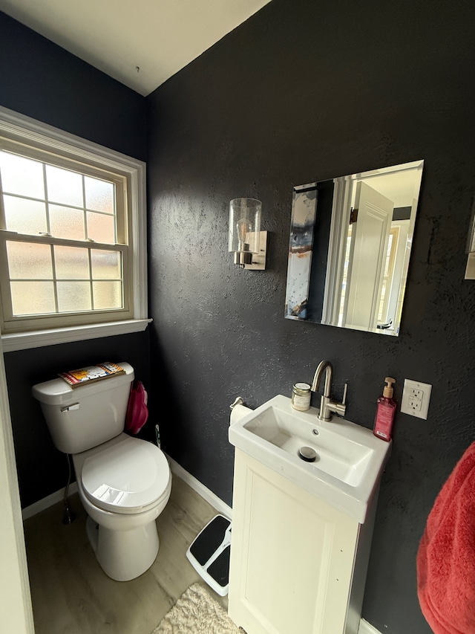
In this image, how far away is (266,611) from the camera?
949mm

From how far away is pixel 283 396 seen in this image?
1.20 metres

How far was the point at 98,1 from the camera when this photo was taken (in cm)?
106

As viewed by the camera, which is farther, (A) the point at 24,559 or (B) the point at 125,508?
(B) the point at 125,508

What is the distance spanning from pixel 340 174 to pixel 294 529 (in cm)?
123

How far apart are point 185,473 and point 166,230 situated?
1658 mm

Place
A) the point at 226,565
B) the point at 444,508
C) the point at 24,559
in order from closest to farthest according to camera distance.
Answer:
the point at 444,508 → the point at 24,559 → the point at 226,565

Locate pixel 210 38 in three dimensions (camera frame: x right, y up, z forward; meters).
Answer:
(-0.13, 1.31, 1.21)

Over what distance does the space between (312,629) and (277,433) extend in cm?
58

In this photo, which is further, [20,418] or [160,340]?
[160,340]

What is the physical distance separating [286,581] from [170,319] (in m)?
1.37

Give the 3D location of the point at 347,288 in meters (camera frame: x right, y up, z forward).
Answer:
(0.42, 0.11, 0.98)

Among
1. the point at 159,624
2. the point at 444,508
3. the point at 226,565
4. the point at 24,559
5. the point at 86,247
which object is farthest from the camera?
the point at 86,247

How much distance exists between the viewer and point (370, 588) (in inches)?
40.1

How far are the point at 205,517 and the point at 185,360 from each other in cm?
95

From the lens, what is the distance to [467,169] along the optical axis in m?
0.72

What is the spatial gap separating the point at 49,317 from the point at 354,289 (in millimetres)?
1615

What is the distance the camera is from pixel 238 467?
0.96 m

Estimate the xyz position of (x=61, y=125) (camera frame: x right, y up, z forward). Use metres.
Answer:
(-0.93, 1.01, 1.35)

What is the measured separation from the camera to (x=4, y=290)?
1.33m

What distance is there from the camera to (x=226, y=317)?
138 centimetres

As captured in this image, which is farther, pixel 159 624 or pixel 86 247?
pixel 86 247

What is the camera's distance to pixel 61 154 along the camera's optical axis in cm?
143
